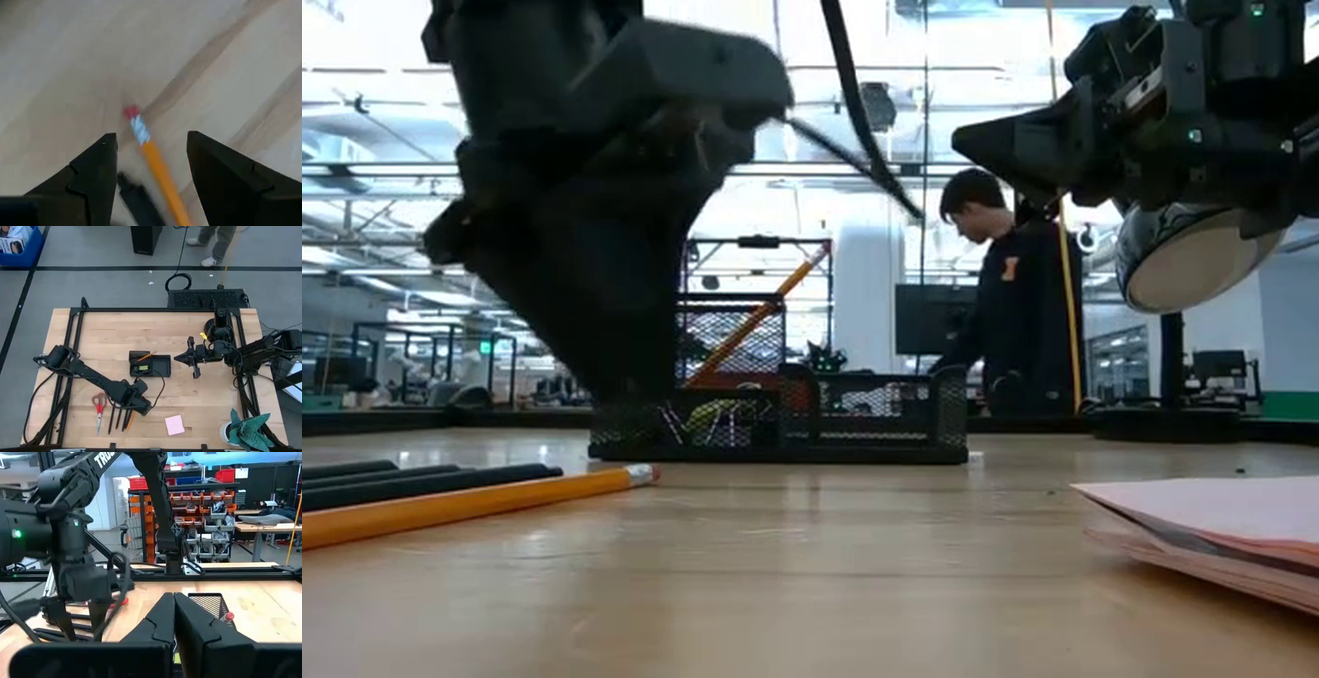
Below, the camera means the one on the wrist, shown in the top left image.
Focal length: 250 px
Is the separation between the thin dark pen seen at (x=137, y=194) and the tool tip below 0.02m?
no
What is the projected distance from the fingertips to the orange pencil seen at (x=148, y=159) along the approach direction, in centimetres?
1.8cm
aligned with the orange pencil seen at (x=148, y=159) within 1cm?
no
